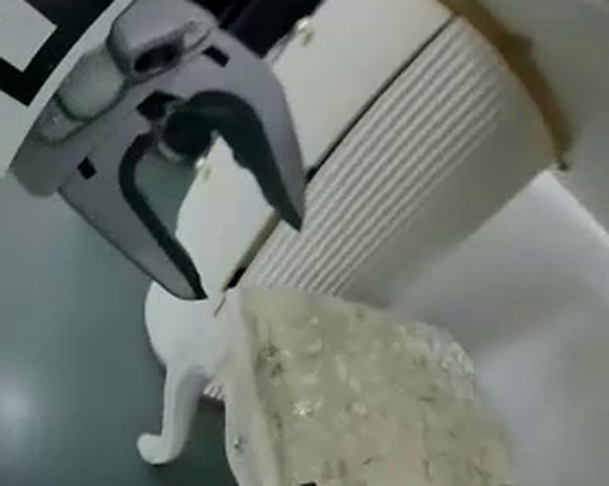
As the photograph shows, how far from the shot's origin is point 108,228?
0.158 metres

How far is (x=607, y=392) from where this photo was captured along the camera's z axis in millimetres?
349

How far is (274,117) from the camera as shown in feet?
0.572

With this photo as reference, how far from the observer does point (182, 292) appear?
0.614 ft

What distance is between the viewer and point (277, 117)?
17.5 centimetres

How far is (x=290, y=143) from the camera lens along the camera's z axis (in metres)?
0.184

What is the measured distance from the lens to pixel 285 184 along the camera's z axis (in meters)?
0.190

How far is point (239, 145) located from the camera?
196 millimetres

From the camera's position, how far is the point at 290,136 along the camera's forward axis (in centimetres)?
18.3

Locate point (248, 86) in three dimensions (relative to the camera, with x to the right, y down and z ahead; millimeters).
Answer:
(-28, -75, 165)
